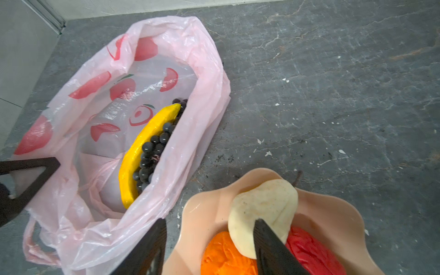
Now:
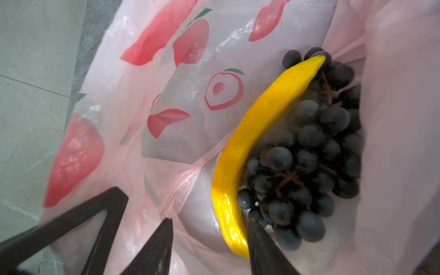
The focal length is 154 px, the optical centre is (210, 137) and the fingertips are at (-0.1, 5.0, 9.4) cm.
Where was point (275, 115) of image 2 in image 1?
[155, 129]
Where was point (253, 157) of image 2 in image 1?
[143, 150]
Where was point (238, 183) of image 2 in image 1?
[135, 166]
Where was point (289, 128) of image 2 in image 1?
[158, 134]
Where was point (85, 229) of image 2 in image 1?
[32, 172]
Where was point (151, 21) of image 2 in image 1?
[88, 81]
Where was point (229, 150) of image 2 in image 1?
[132, 146]
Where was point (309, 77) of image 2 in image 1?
[172, 112]
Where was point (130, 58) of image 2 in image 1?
[72, 96]
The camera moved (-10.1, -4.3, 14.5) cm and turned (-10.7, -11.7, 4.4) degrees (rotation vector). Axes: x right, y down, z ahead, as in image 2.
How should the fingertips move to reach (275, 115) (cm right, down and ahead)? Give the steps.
Match in image 1: (155, 129)
Lens distortion: small
With the camera's turn undone = (155, 129) rotated by (10.7, 11.7, -4.4) degrees = (186, 104)
Shift in x = 186 - 275 = -89 px
Pixels from centre = 186 - 210 = -24 px
Depth = (focal length × move right - pixels from centre × move ahead) / shift = (154 × (-10.1) - (-24) × 14.5) / (-89) = (-1555.4 - (-348)) / (-89) = -1207.4 / (-89) = 13.6 cm
Right of the camera = (x - centre x) × depth / focal length = (275 - 210) × 13.6 / 154 = 5.7 cm
Down from the camera = (y - centre y) × depth / focal length = (115 - 137) × 13.6 / 154 = -1.9 cm
Offset = (right, down, depth) - fingertips = (5.7, -1.9, 13.6) - (-0.1, 5.0, 9.4) = (5.8, -6.9, 4.2) cm
If I closed now, would that point be between the fingertips? no
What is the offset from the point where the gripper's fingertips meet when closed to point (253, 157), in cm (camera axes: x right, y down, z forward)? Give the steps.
Match in image 1: (143, 150)
Lens distortion: small
With the camera's turn undone = (143, 150) rotated by (10.7, 11.7, -4.4) degrees = (178, 125)
Shift in x = 178 - 253 = -75 px
Pixels from centre = 178 - 210 = -32 px
Depth = (focal length × move right - pixels from centre × move ahead) / shift = (154 × (-10.1) - (-32) × 14.5) / (-75) = (-1555.4 - (-464)) / (-75) = -1091.4 / (-75) = 14.6 cm
Right of the camera = (x - centre x) × depth / focal length = (253 - 210) × 14.6 / 154 = 4.1 cm
Down from the camera = (y - centre y) × depth / focal length = (157 - 137) × 14.6 / 154 = 1.9 cm
Offset = (right, down, depth) - fingertips = (4.1, 1.9, 14.6) - (-0.1, 5.0, 9.4) = (4.2, -3.1, 5.2) cm
If I closed now, would that point be between the fingertips? no
